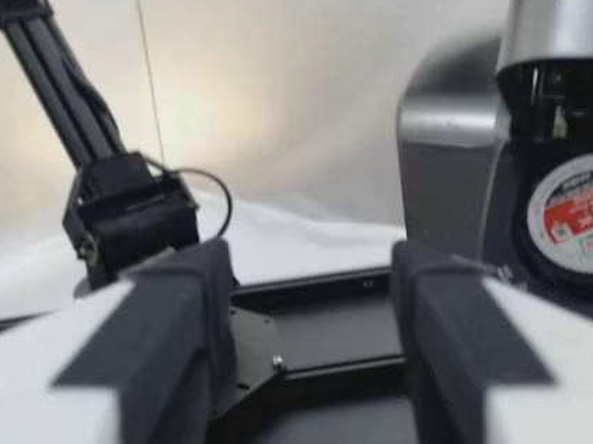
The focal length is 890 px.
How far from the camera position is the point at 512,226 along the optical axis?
338mm

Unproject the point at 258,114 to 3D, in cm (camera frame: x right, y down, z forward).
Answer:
(-4.5, -12.8, 106.9)

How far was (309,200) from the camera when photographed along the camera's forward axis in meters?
1.098

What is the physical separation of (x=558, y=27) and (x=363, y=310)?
22.03 inches

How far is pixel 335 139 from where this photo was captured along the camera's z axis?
3.493ft

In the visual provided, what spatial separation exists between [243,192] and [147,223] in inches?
18.57

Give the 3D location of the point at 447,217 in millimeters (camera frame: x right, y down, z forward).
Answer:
(74, -2, 436)

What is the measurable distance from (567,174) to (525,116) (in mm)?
43

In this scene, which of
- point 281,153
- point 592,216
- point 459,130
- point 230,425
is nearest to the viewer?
point 592,216

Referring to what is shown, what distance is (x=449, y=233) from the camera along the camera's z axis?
0.439m

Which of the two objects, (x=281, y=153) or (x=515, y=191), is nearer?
(x=515, y=191)

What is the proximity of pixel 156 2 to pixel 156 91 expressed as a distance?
106 mm

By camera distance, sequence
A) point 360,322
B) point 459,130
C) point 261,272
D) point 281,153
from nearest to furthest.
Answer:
point 459,130 < point 360,322 < point 261,272 < point 281,153

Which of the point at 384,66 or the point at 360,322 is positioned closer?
the point at 360,322

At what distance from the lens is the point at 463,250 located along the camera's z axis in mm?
439

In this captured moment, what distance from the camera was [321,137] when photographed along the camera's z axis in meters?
1.067

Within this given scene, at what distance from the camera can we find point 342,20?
3.317 ft

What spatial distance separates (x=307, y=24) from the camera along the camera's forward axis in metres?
1.018

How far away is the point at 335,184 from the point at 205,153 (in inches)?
6.49

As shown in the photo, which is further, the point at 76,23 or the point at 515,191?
the point at 76,23

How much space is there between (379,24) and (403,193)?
0.598 metres

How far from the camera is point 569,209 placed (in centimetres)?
32.4

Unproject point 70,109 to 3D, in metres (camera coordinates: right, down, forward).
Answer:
(-0.166, -0.083, 0.663)
